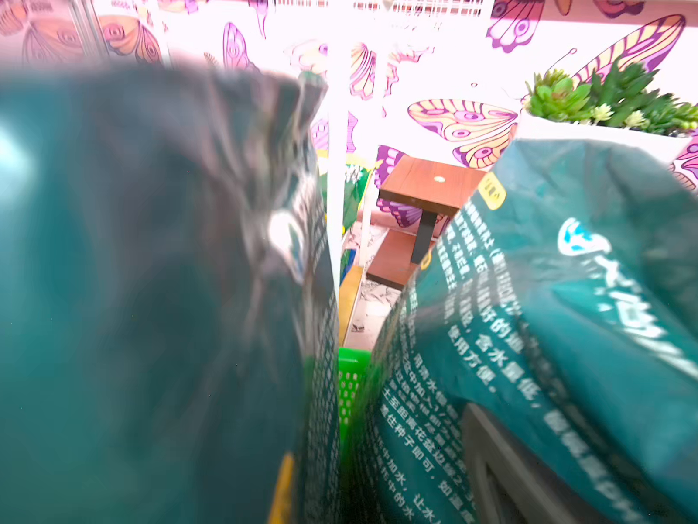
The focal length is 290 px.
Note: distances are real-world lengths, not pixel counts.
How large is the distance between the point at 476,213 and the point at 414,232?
0.59 metres

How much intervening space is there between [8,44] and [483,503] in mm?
885

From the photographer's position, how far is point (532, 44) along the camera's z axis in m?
0.47

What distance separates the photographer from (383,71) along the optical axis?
0.33m

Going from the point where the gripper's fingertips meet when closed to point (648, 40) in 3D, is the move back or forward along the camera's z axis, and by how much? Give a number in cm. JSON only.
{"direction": "forward", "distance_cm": 33.6}

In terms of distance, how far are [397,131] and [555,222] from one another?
0.55 meters

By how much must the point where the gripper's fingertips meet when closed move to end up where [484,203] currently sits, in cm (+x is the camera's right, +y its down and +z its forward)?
(4.8, -6.8, 0.4)

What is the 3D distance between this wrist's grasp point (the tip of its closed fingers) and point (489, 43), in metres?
0.58

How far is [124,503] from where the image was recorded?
4.6 centimetres

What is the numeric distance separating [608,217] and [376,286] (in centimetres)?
44.2

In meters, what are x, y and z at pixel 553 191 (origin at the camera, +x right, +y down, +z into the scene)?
(0.057, -0.018, 0.083)

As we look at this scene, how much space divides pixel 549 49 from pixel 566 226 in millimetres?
551

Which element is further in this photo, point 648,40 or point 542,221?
point 648,40

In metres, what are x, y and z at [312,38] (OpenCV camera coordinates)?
(-0.069, -0.385, 0.536)

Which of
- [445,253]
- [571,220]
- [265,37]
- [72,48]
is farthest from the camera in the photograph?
[72,48]

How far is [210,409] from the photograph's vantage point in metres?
0.06

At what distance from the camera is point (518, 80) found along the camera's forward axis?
0.49 metres

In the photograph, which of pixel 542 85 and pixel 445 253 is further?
pixel 542 85

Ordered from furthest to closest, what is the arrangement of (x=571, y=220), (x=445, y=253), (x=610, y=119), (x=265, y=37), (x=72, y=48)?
(x=72, y=48) → (x=265, y=37) → (x=610, y=119) → (x=445, y=253) → (x=571, y=220)

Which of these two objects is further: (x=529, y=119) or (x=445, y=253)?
(x=529, y=119)

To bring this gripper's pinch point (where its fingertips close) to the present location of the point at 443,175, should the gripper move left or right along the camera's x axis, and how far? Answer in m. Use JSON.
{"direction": "right", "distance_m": 0.150}

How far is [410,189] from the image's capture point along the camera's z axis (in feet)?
1.40

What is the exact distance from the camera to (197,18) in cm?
56.0

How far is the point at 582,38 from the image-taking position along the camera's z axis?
0.45 m

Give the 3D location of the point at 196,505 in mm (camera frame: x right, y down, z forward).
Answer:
(-29, 43, 56)

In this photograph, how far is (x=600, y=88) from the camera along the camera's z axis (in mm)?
311

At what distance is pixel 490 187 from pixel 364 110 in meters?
0.54
